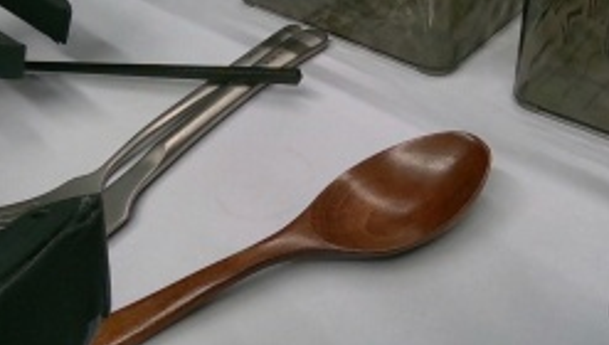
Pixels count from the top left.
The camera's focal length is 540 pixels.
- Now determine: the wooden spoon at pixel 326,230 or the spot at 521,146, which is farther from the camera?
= spot at 521,146
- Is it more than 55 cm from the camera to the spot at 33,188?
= No
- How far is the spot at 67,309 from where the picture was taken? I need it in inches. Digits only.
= 2.8
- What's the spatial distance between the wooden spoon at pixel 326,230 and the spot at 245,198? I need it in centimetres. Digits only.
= 4.5
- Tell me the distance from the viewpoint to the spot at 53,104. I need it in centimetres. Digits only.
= 27.7
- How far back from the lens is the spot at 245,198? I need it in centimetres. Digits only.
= 20.6
